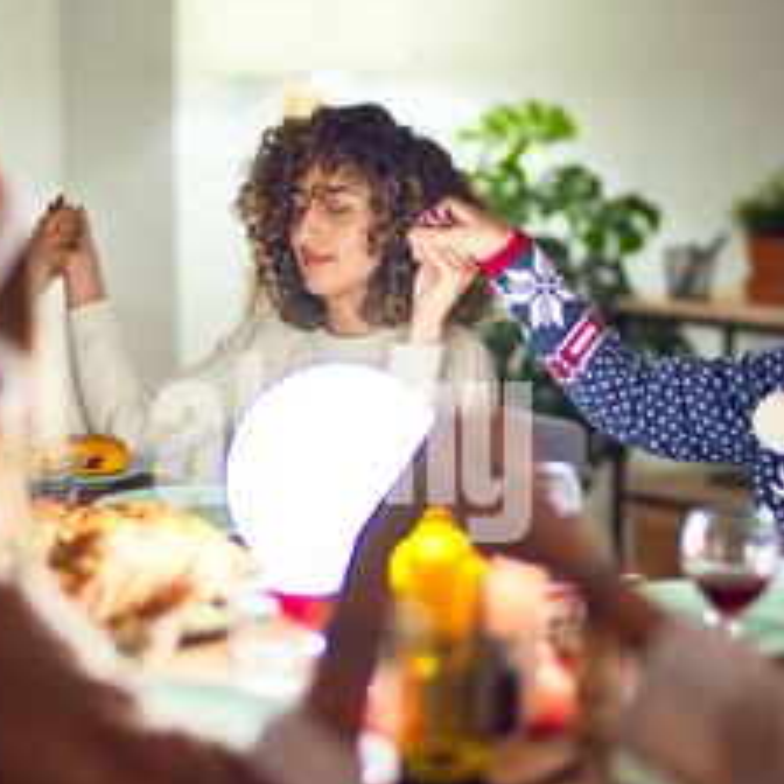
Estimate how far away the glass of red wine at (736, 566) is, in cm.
172.7
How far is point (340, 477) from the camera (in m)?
1.828
